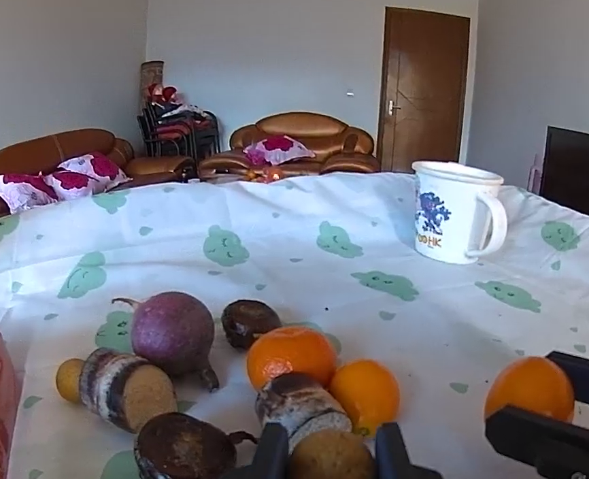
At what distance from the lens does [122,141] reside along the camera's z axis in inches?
142.43

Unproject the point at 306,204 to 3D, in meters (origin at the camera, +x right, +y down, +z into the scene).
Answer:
(0.013, -0.040, 0.476)

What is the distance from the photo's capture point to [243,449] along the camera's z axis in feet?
0.572

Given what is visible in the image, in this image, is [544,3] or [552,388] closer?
[552,388]

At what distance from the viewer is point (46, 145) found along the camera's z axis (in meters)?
2.705

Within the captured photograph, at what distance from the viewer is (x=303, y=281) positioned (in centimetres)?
35.7

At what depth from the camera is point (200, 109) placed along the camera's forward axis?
438.6 centimetres

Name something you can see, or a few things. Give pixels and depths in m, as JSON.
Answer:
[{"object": "brown-green kiwi-like fruit", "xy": [333, 478], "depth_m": 0.093}, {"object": "white mug", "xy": [456, 213], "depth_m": 0.396}, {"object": "purple round fruit", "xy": [173, 332], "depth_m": 0.210}, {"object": "clouded tablecloth", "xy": [479, 328], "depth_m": 0.284}]

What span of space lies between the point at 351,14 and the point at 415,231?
425.6 centimetres

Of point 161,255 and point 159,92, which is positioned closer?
point 161,255

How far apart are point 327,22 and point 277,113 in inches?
45.23

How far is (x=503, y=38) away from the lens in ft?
10.038

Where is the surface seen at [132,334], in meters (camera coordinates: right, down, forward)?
(-0.091, 0.049, 0.215)

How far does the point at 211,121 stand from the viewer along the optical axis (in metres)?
4.240

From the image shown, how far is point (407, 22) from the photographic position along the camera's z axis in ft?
12.788

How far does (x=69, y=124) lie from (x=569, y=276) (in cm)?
380.5

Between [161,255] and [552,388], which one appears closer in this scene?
[552,388]

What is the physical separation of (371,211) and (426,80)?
4.150m
